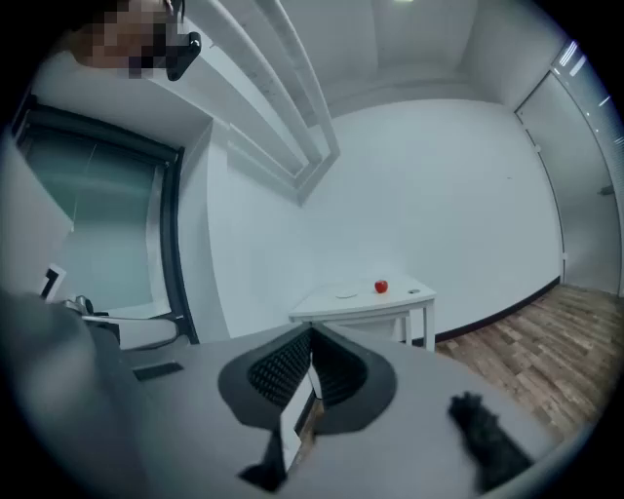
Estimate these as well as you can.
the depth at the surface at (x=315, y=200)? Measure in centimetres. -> 137.8
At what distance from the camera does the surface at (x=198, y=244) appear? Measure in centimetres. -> 46.7
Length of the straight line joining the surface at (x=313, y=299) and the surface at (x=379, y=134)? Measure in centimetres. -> 159.9
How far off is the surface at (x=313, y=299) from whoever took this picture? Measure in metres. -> 0.989
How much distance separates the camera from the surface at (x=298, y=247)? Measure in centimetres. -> 119.8
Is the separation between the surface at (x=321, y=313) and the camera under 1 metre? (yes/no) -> Yes.
